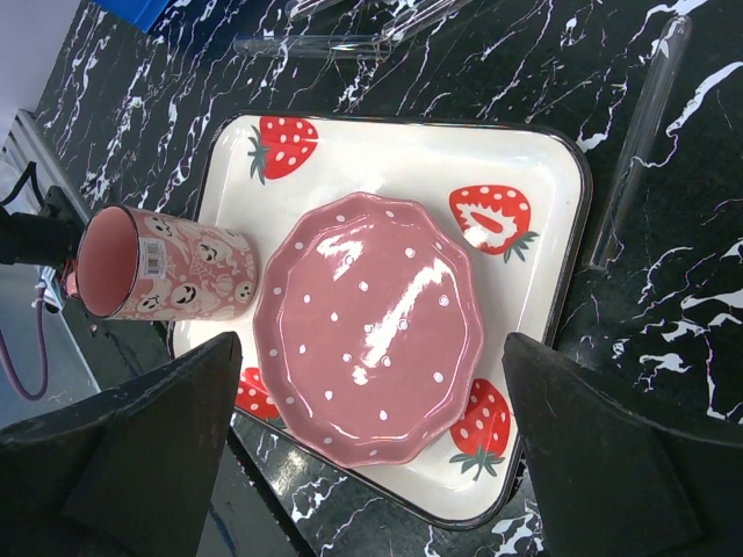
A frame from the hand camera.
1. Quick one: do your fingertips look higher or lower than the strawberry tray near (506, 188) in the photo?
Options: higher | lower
lower
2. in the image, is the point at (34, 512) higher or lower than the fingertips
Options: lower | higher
lower
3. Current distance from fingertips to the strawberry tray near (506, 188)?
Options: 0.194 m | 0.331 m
0.194 m
